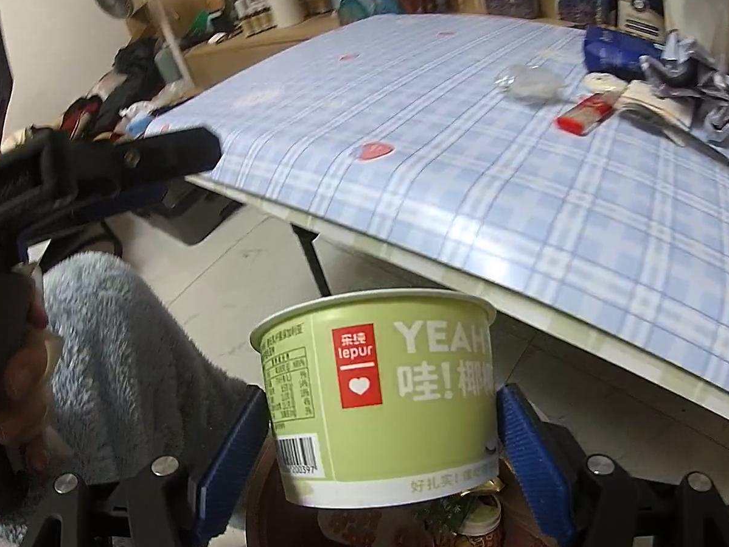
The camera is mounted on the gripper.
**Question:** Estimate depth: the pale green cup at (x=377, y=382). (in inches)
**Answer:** 3.5 inches.

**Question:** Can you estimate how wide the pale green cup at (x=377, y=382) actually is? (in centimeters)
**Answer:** The pale green cup at (x=377, y=382): about 6.4 centimeters.

